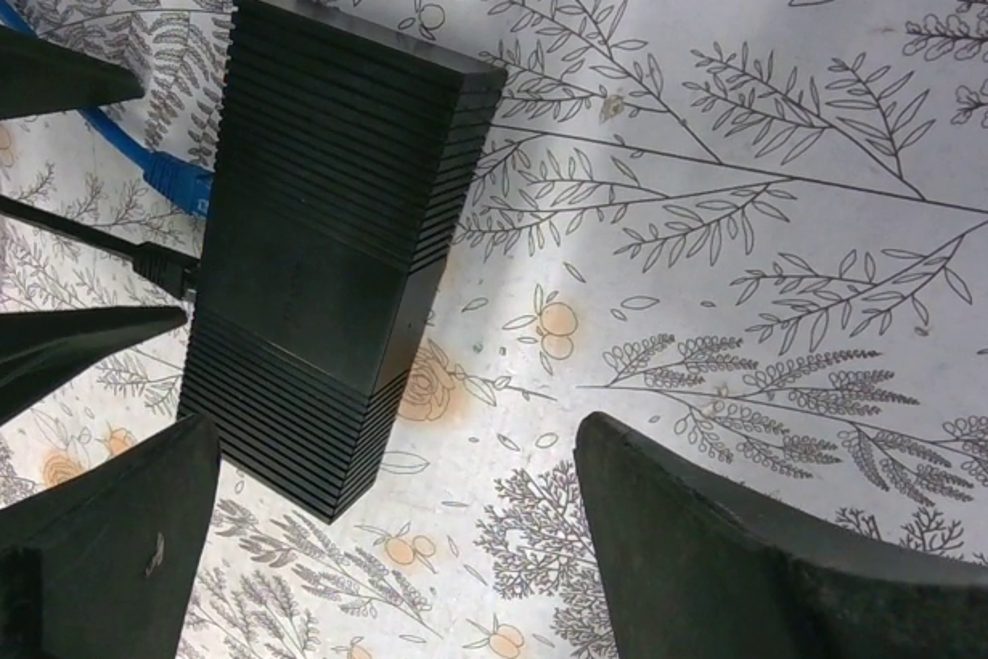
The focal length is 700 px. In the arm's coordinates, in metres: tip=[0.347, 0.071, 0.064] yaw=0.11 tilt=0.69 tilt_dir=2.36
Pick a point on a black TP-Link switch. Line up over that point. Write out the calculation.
Black TP-Link switch: pixel (357, 108)
Going straight down, the gripper lands at: (497, 337)
Gap right in the picture ≈ -0.028 m
Gap up in the picture ≈ 0.063 m
Picture right, in the arm's axes = (cos(yaw), sin(yaw)) = (cos(0.11), sin(0.11)) = (0.994, 0.110)
Picture up, in the arm's axes = (-sin(yaw), cos(yaw)) = (-0.110, 0.994)
Move = gap right * picture right + gap up * picture up = -0.028 * (0.994, 0.110) + 0.063 * (-0.110, 0.994) = (-0.035, 0.060) m
Goal = tip + move = (0.347, 0.071) + (-0.035, 0.060) = (0.312, 0.131) m
Distance to move = sqrt((-0.035)^2 + 0.060^2) = 0.069 m
Lined up before moving (within 0.02 m)? 0.069 >= 0.02, so no
